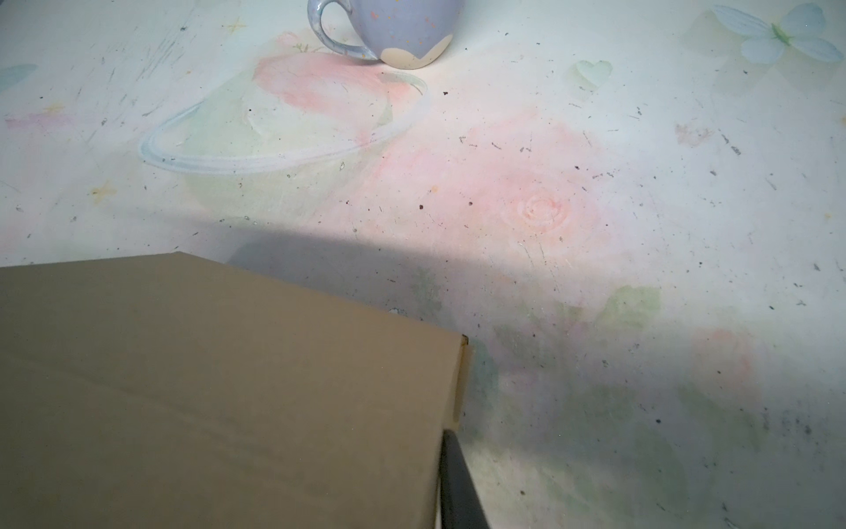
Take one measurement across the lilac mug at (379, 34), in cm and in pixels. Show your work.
Actual size ≈ 11.7 cm
Edge pixels: (317, 34), (452, 34)
Size in the image = 452 − 317 = 135 px
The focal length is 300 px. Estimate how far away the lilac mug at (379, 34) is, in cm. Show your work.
Distance from the camera = focal length × actual size ÷ size in the image = 300 × 11.7 ÷ 135 = 26.0 cm
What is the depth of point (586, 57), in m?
0.297
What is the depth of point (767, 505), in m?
0.170
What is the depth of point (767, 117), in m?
0.263
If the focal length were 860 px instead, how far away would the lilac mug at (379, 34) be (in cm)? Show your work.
Distance from the camera = focal length × actual size ÷ size in the image = 860 × 11.7 ÷ 135 = 74.5 cm
